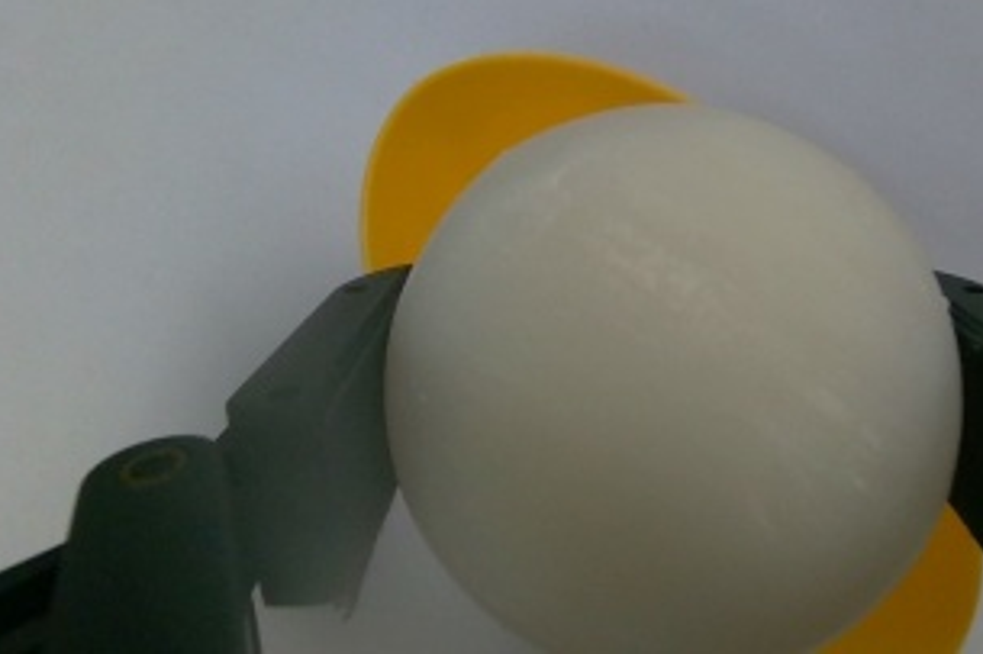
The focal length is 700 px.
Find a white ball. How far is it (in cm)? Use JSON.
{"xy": [675, 388], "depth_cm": 6.7}
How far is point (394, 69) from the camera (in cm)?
18.9
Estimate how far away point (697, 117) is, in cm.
7.9
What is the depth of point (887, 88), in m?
0.18
